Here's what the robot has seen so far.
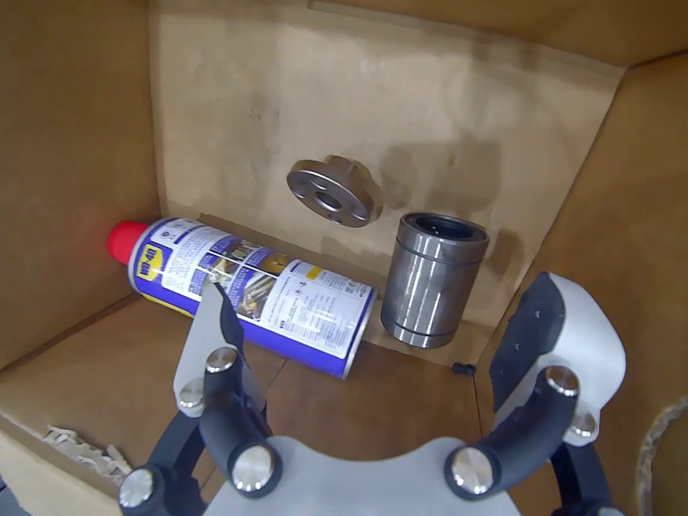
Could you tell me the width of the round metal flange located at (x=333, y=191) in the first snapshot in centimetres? 4.1 centimeters
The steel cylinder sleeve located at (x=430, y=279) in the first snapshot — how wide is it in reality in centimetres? 4.9 centimeters
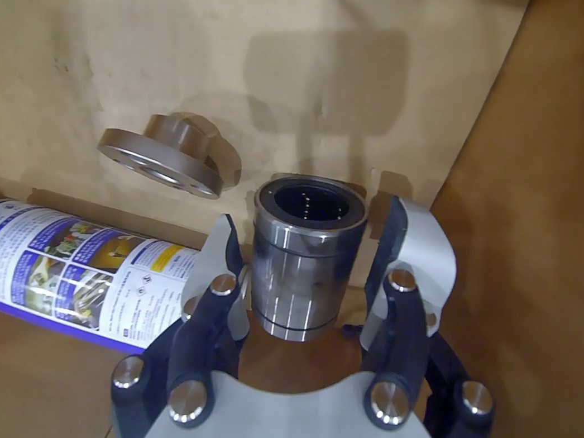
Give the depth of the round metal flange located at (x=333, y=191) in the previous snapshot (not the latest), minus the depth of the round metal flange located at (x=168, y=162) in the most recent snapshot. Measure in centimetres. 5.8 centimeters
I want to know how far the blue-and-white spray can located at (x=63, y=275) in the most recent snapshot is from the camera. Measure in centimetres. 12.5 centimeters
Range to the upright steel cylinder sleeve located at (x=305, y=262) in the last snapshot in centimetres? 10.6 centimeters
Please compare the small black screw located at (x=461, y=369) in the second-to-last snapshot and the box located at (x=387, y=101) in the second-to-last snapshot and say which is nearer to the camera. The box
